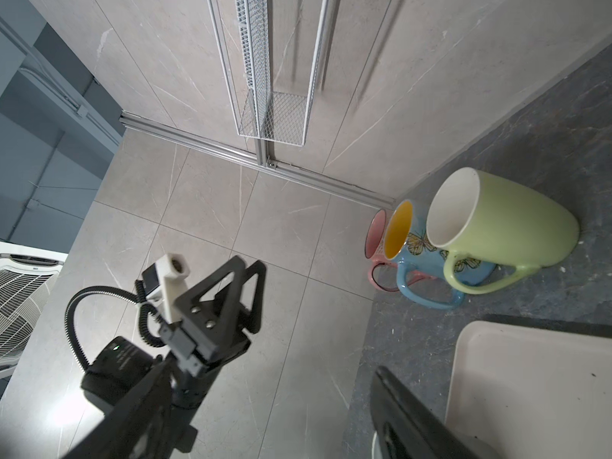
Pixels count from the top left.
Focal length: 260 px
<question>With respect to the camera, is the handle at column 523, row 271 moved farther or closer when it's brought to the pink mug at column 375, row 252?</question>
<answer>Farther</answer>
<question>Which side of the pink mug at column 375, row 252 is the light green mug at column 492, row 220 on in the image, left or right?</question>
<answer>Right</answer>
<question>gripper goes 500 mm forward, fingertips past the blue mug at column 410, row 251?</question>
<answer>Yes</answer>
<question>To sit in the horizontal centre of the image, should the blue mug at column 410, row 251 move right or left?</question>
<answer>Left</answer>
<question>Compared with the pink mug at column 375, row 252, is the light green mug at column 492, row 220 farther from the camera or closer to it?</question>
<answer>Closer</answer>
<question>In which horizontal direction in the image must the handle at column 523, row 271 be moved to line up with the gripper?</question>
<answer>Left</answer>
